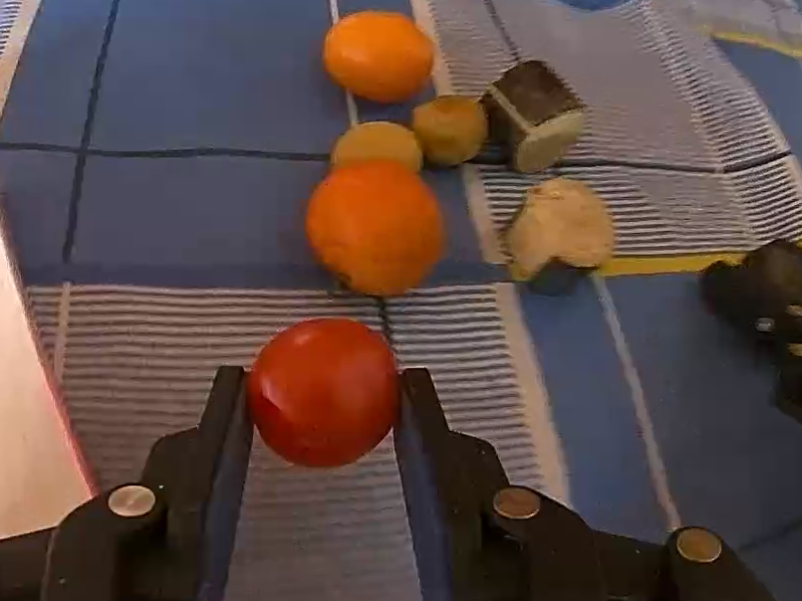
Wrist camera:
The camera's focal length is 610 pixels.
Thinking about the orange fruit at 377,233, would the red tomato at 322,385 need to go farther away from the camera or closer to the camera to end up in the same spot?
farther

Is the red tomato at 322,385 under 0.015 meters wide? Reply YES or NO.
NO

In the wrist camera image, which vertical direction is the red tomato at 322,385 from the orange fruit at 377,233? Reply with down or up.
down

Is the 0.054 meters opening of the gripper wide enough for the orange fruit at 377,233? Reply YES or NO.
YES

